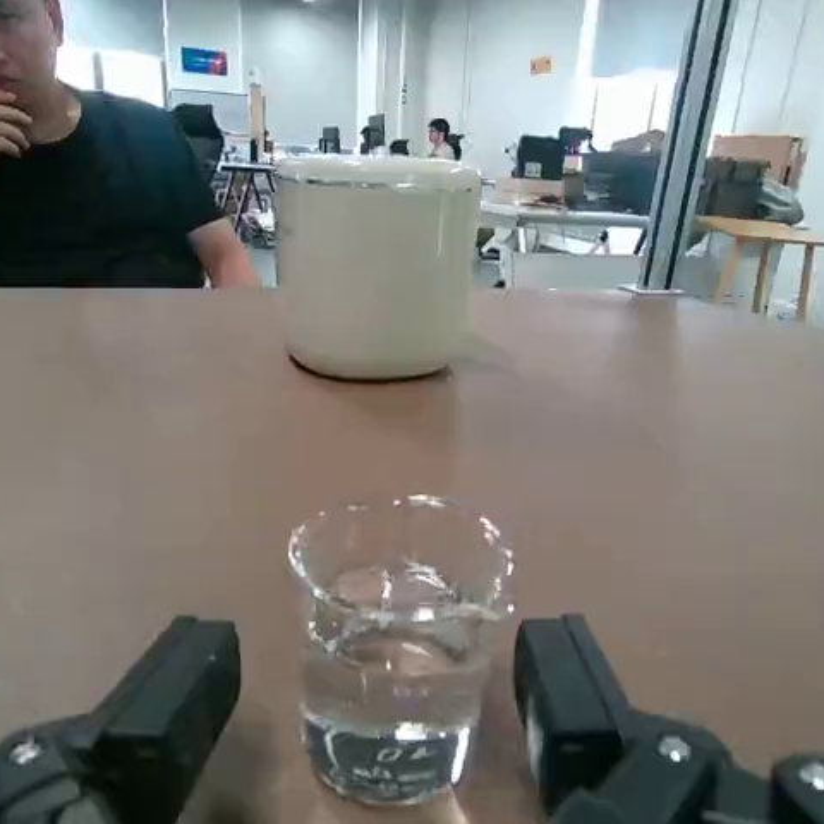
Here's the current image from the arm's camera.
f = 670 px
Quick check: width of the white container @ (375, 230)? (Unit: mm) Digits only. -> 127
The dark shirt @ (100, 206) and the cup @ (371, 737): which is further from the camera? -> dark shirt
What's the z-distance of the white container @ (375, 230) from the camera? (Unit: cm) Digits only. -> 39.7
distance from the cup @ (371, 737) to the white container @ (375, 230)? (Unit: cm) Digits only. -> 31.2
